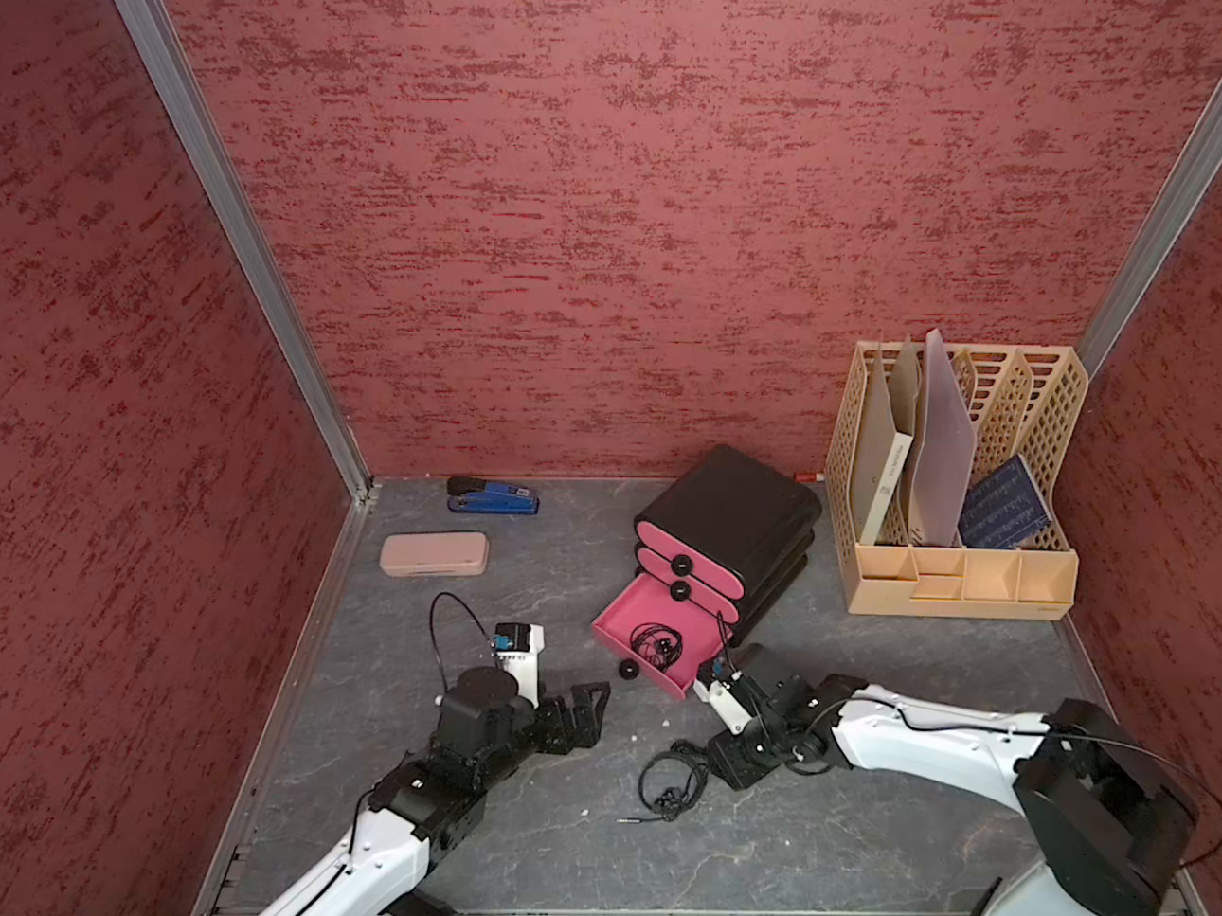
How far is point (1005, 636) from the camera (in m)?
1.041
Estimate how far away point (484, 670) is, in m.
0.662
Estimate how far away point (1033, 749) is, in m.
0.486
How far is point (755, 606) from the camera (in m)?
0.966
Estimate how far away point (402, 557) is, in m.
1.099
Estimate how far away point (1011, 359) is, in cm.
105.7
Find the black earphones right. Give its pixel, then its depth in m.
(670, 804), 0.868 m
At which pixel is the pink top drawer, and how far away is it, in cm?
(710, 572), 90.1 cm
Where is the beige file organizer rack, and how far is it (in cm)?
(950, 483), 104.1 cm
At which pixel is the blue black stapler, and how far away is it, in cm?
(466, 493), 117.1 cm
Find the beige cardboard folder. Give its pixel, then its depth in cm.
(885, 456), 90.1 cm
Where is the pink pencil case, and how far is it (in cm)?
(404, 554), 110.8 cm
